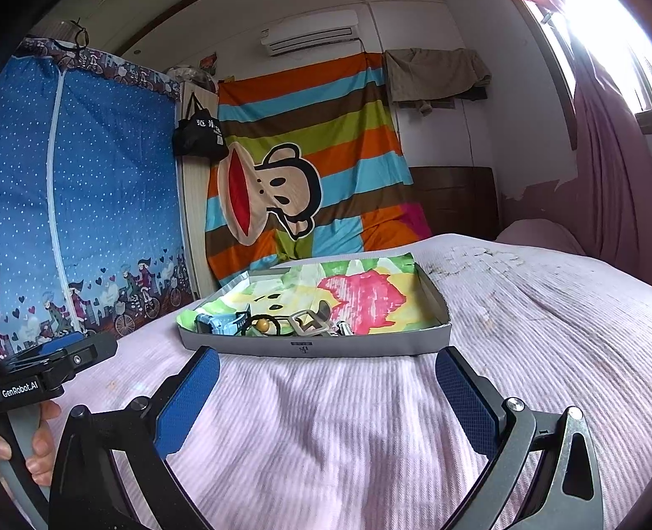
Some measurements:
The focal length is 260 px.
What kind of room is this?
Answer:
A bedroom
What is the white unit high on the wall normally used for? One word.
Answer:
Cooling
Find the distance between pixel 137,141 and the camera.
Answer:
821 mm
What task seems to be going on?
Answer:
Someone seems to be using a gripper to handle small items in a shallow box.
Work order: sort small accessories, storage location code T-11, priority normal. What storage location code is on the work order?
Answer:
The storage location code is T-11.
